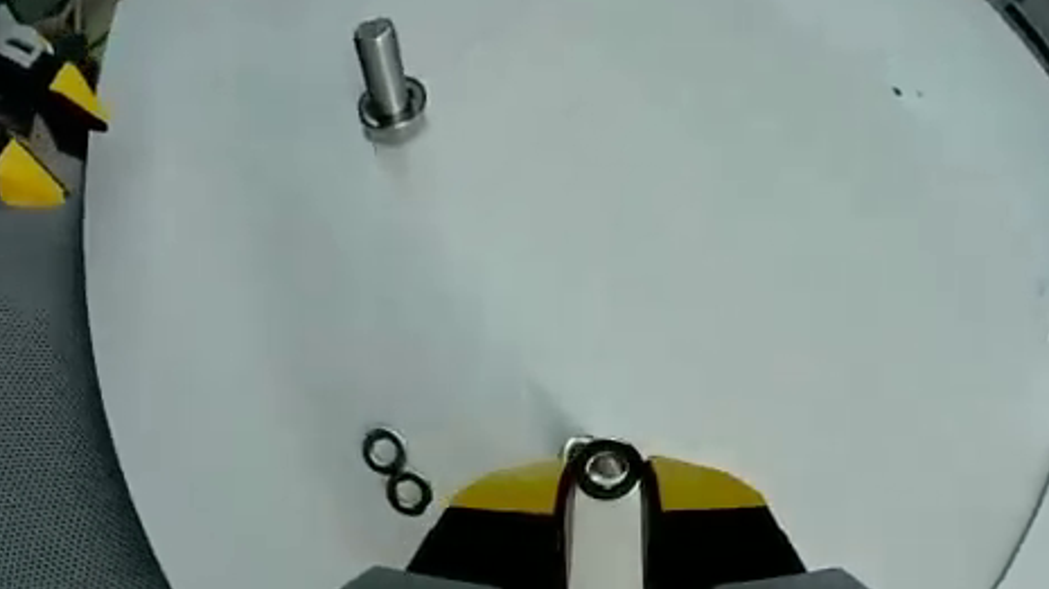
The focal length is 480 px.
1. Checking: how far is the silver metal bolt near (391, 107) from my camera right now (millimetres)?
211
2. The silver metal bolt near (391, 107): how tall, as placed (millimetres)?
68
